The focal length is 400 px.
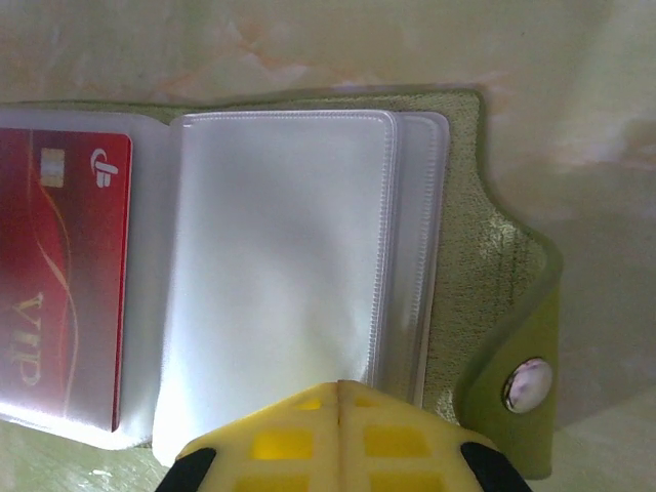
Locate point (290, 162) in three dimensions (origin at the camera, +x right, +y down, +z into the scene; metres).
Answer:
(-0.010, -0.020, 0.095)

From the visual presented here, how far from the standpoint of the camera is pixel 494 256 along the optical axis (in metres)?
0.087

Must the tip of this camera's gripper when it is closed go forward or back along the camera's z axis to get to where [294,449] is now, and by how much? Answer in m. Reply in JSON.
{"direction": "back", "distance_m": 0.021}

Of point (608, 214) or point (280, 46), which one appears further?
point (280, 46)

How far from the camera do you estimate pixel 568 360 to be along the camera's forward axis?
82mm

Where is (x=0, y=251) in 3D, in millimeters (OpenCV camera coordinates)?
(-99, 1, 118)

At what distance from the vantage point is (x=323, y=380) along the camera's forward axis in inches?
3.74

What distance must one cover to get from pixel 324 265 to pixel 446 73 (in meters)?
0.052

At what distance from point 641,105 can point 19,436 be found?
23.3 cm

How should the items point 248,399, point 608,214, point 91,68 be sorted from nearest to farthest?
point 608,214 → point 248,399 → point 91,68

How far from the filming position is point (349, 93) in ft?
0.325

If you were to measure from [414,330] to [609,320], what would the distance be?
3.9cm

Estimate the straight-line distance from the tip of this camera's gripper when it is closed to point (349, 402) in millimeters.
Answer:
15

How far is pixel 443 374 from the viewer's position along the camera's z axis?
0.090 m

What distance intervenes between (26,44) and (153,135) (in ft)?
0.315

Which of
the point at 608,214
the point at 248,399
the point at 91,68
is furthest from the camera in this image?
the point at 91,68

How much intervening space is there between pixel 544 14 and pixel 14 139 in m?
0.139

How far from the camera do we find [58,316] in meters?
0.115

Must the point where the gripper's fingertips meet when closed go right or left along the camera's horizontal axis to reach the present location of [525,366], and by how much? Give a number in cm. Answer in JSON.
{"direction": "right", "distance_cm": 3.6}

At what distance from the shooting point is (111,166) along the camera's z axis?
4.19 inches

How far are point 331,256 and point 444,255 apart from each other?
0.084 feet

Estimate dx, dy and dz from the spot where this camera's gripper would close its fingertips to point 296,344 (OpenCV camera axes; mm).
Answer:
(-10, -13, 4)

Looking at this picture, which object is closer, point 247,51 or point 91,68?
point 247,51

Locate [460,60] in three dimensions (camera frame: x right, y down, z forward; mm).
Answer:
(29, -41, 88)

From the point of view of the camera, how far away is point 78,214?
110 mm

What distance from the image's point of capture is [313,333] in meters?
0.095

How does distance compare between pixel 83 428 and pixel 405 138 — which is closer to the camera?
pixel 405 138
